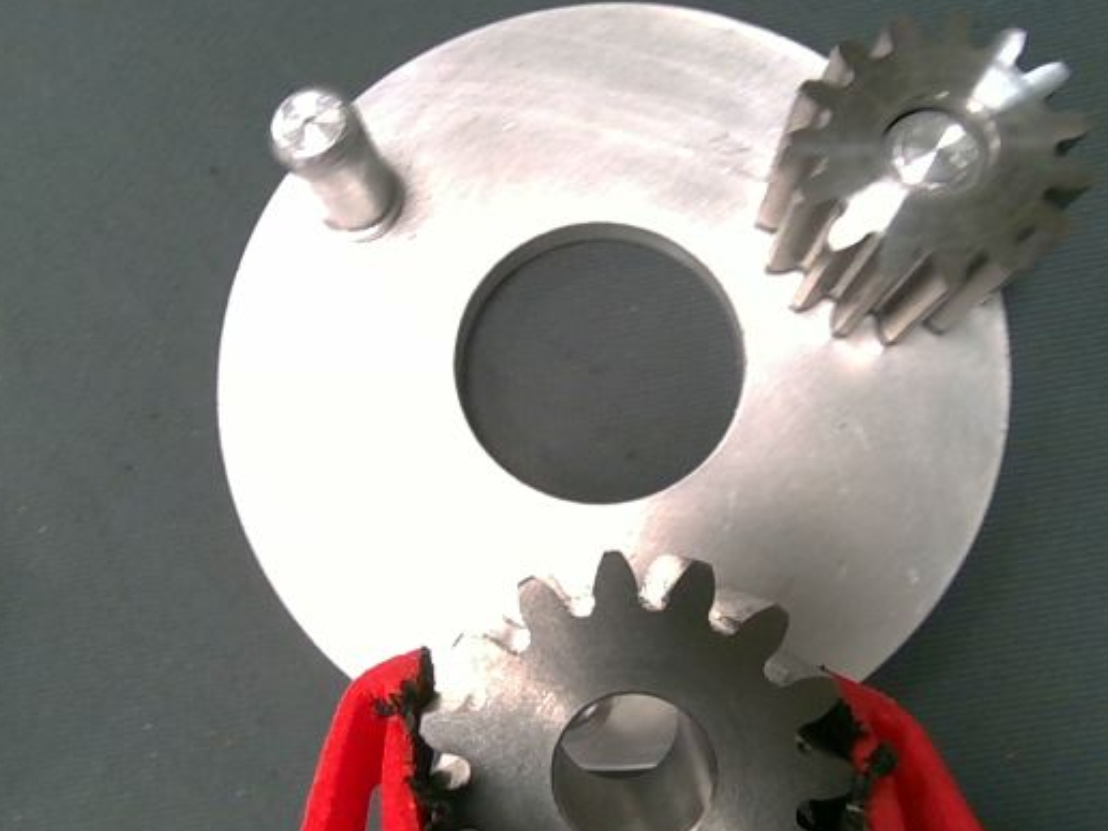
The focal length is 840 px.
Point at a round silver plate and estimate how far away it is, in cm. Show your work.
Pixel: (585, 121)
Endpoints: (224, 338), (1006, 341)
Span in the image = √((1006 - 224)² + (341 - 338)²) = 782 px
Physical span ≈ 13.0 cm
Depth = focal length × physical span / span in the image = 840 × 13.0 / 782 = 14.0 cm
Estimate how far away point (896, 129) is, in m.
0.114
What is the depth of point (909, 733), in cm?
7.8
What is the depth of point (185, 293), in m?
0.155
